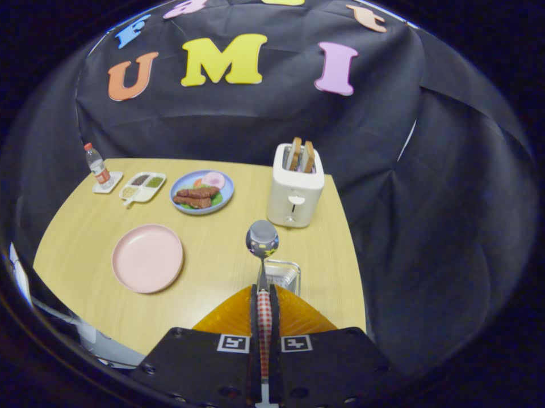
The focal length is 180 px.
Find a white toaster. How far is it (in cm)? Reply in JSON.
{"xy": [295, 190], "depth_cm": 40.4}
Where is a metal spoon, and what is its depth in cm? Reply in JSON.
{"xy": [262, 241], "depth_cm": 18.5}
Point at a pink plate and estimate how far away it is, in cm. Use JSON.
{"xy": [147, 258], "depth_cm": 36.8}
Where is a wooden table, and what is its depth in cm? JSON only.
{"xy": [219, 250], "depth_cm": 43.1}
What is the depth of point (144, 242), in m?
0.398
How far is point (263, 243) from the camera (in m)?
0.184
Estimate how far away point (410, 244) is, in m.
0.653
